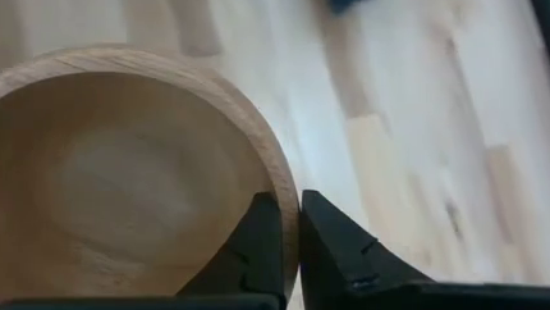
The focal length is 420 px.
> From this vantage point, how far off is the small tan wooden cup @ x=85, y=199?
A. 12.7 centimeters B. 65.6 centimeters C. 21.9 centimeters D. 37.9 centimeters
A
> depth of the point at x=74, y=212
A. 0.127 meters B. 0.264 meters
A
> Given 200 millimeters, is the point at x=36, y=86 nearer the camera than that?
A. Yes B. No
A
